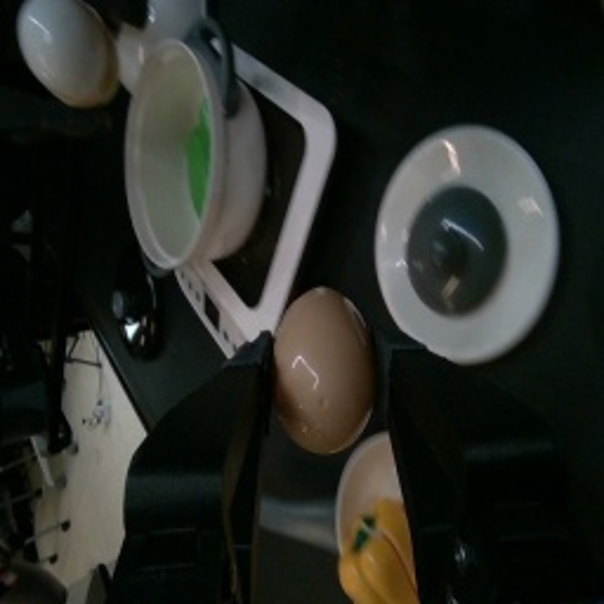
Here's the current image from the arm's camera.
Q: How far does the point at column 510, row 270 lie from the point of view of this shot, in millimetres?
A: Around 189 mm.
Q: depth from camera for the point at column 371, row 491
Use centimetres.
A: Around 24.2 cm.
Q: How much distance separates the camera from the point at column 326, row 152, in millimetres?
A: Around 236 mm.
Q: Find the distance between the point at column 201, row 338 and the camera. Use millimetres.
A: Around 384 mm.
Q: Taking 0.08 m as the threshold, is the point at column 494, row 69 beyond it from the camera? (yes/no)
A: Yes.
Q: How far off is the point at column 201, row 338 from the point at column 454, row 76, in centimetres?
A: Around 28.8 cm.
